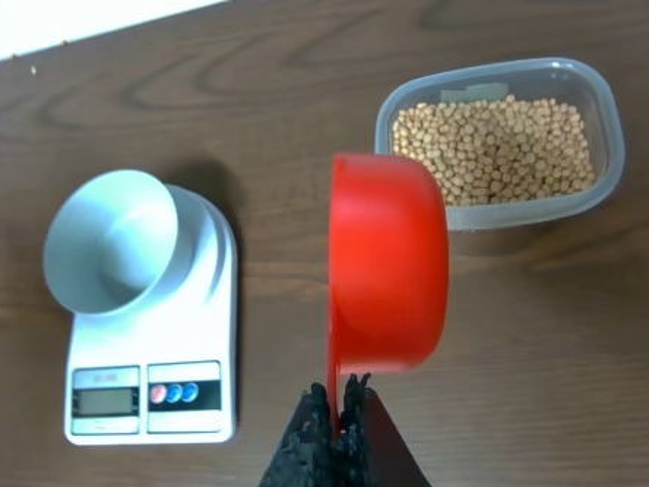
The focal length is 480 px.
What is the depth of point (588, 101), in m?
0.33
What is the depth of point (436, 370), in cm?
35.7
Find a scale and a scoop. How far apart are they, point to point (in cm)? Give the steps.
Scale: at (151, 348), depth ~ 39.6 cm
Scoop: at (389, 242), depth ~ 9.3 cm
Gap across the image ~ 17.5 cm
Depth gap = 39.6 - 9.3 = 30.3 cm
Straight-line distance = sqrt(gap across the image**2 + depth gap**2) = sqrt(17.5**2 + 30.3**2) = 35.0 cm
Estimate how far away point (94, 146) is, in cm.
51.6
